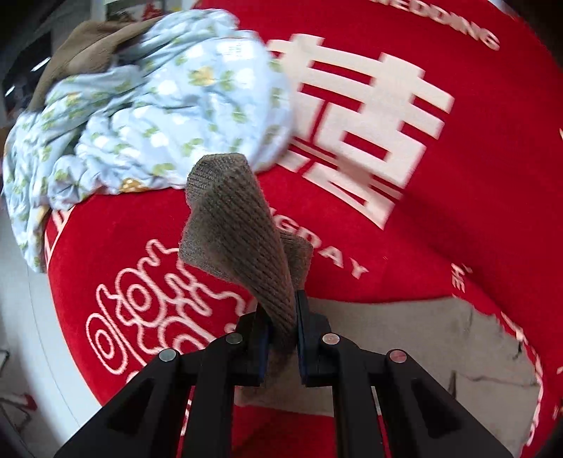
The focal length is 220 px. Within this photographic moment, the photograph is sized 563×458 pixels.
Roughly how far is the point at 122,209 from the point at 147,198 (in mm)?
43

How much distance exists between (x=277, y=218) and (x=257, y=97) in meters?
0.17

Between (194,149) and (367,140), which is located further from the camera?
(367,140)

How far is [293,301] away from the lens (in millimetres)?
91

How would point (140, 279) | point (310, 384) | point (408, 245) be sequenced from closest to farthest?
point (310, 384) < point (140, 279) < point (408, 245)

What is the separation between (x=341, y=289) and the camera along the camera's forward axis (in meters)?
0.26

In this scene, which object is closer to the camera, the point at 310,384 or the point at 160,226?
the point at 310,384

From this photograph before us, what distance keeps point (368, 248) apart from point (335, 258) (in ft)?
0.24

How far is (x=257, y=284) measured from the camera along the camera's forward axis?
82mm

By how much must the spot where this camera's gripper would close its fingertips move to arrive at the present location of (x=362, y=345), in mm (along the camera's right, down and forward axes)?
(84, 76, 69)

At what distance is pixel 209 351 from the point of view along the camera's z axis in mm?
67

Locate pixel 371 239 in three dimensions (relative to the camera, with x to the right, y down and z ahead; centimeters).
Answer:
(14.1, -0.2, 32.9)

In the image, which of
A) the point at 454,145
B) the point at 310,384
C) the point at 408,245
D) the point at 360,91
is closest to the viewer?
the point at 310,384

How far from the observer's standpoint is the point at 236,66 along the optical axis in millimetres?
232

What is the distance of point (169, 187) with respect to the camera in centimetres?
28.1

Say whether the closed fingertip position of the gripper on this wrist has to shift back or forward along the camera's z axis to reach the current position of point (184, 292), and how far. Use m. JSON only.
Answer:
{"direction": "forward", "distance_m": 0.073}

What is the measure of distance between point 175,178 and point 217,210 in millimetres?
224

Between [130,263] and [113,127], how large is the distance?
235 millimetres

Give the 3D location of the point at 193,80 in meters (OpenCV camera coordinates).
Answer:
(-0.132, -0.234, 0.234)

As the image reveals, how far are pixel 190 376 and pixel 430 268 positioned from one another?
0.37 meters

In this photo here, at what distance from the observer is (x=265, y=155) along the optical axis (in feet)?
0.99

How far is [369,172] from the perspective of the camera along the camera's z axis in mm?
313

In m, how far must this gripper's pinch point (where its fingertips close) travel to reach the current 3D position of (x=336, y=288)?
0.14

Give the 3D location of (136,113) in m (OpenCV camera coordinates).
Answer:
(-0.230, -0.198, 0.238)

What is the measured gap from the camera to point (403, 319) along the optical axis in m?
0.22

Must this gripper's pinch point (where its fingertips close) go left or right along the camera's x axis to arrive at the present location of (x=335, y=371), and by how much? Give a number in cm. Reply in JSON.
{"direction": "right", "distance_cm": 1.8}

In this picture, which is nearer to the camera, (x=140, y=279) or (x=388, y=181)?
(x=140, y=279)
